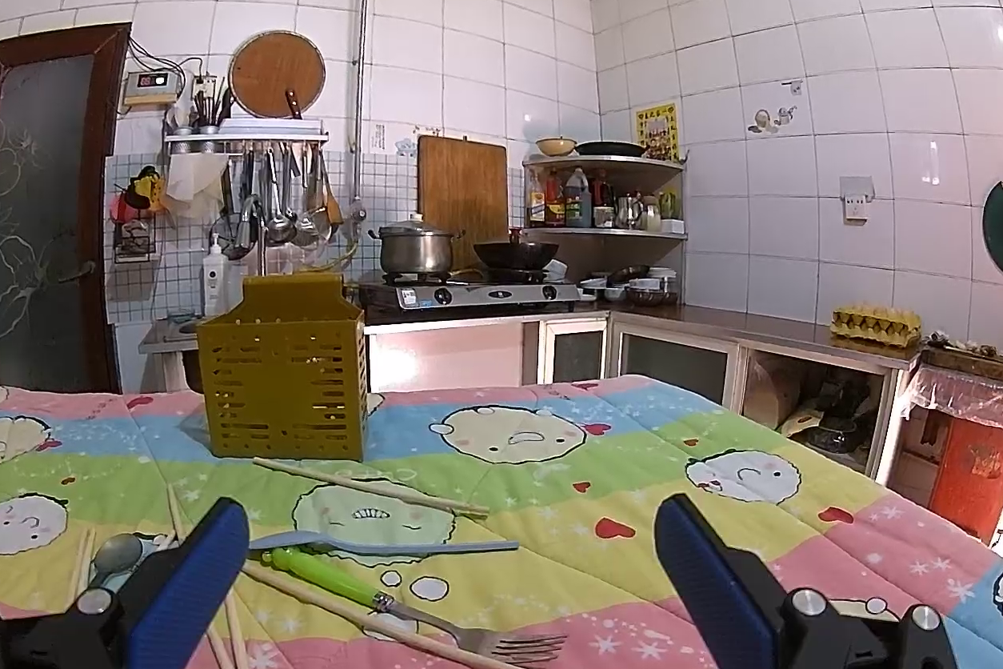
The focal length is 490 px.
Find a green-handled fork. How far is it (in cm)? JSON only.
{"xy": [342, 582], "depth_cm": 25.0}
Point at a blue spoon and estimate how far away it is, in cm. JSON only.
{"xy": [383, 548], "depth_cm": 28.9}
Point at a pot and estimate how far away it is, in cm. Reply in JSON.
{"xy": [416, 253], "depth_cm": 153.6}
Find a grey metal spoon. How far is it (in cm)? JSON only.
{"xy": [116, 557], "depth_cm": 24.0}
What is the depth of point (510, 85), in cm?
204.9
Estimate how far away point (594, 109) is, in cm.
231.6
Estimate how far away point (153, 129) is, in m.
1.375
